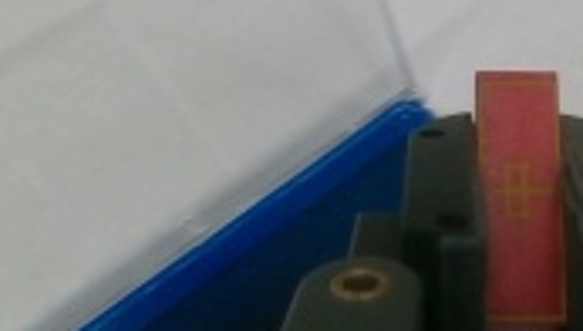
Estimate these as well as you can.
Estimate the distance between the camera and the thin red rectangular chip at (520, 200).
Options: 100 millimetres | 62 millimetres
100 millimetres
What's the camera depth reading for the point at (5, 298)?
Options: 206 millimetres | 351 millimetres
206 millimetres
Say the depth of the point at (372, 92).
Options: 218 millimetres | 100 millimetres
218 millimetres
Distance from camera: which is greater, the open blue plastic case at (251, 285) or the point at (530, 103)?
Options: the open blue plastic case at (251, 285) | the point at (530, 103)
the open blue plastic case at (251, 285)
